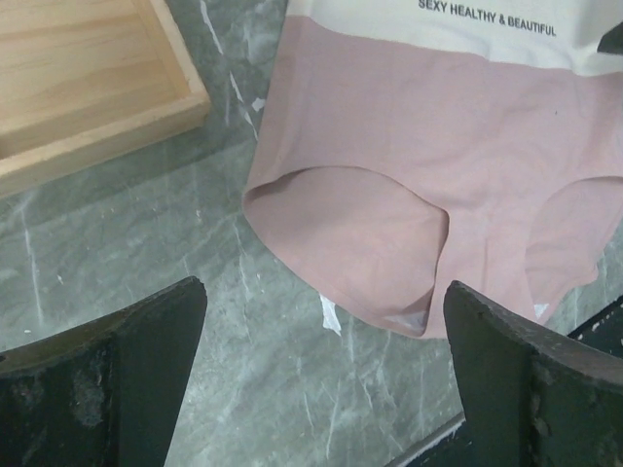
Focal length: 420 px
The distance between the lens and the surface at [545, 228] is 0.326m.
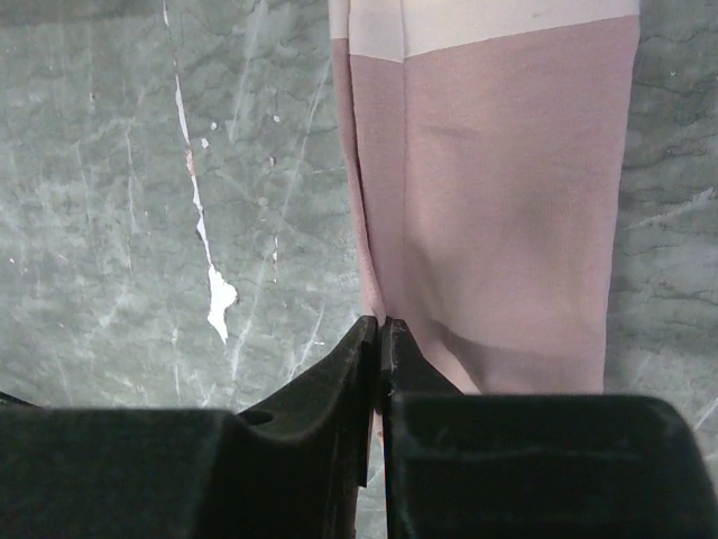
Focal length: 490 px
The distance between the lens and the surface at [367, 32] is 0.140m.
